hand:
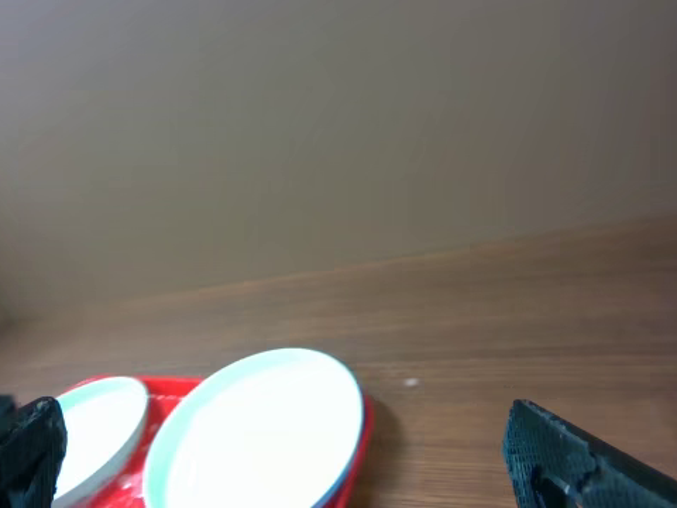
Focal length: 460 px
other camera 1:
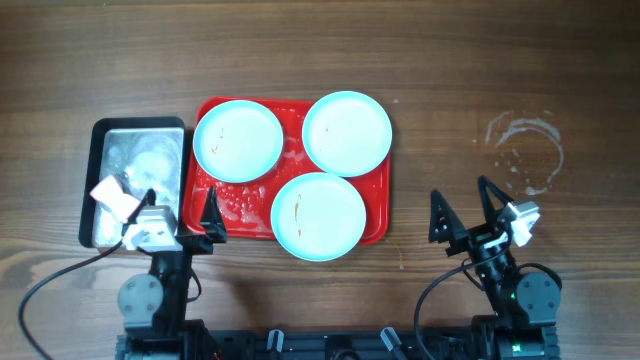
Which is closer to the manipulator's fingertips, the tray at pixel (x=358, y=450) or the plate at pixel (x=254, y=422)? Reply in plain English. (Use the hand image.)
The tray.
